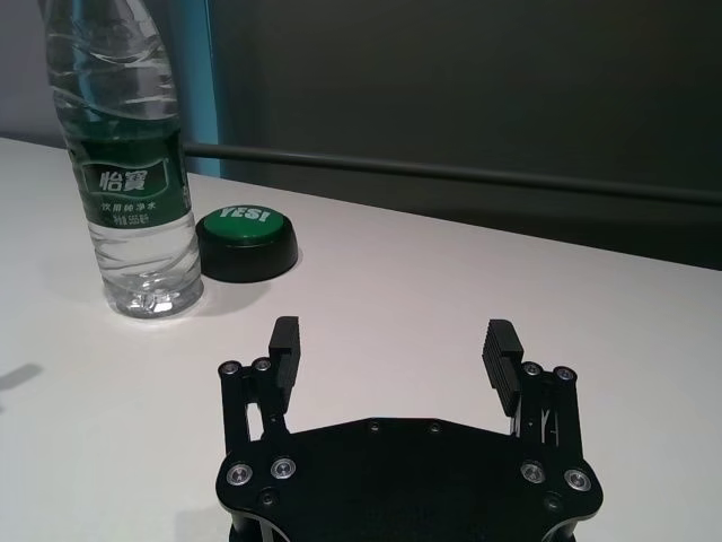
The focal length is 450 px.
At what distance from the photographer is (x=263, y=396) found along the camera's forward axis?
134 mm

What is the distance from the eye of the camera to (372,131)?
835 millimetres

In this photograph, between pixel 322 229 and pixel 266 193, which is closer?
pixel 322 229

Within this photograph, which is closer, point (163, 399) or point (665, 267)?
point (163, 399)

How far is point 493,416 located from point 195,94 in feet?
2.861

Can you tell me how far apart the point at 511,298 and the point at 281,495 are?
0.286m

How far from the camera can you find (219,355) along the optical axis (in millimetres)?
270

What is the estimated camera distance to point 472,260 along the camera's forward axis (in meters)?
0.393

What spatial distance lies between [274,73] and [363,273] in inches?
24.34

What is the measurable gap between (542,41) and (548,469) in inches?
30.16

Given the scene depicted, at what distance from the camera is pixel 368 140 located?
846 millimetres

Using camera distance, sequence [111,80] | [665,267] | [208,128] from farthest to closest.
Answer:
1. [208,128]
2. [665,267]
3. [111,80]

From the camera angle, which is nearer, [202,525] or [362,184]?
[202,525]

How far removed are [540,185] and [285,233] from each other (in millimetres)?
486

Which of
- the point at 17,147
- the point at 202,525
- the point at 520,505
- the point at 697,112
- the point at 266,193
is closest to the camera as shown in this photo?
the point at 520,505

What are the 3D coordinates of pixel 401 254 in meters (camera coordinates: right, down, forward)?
(0.033, -0.019, 0.394)

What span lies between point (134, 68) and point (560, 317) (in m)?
0.314

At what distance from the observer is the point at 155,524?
0.183m

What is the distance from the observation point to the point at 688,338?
0.319 meters

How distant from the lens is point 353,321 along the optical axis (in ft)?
1.012

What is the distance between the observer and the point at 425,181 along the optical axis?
821mm

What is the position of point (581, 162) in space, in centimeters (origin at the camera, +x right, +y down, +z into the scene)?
(38.0, -19.9, 77.1)

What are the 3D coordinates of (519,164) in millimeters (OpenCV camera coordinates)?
(281, -201, 799)
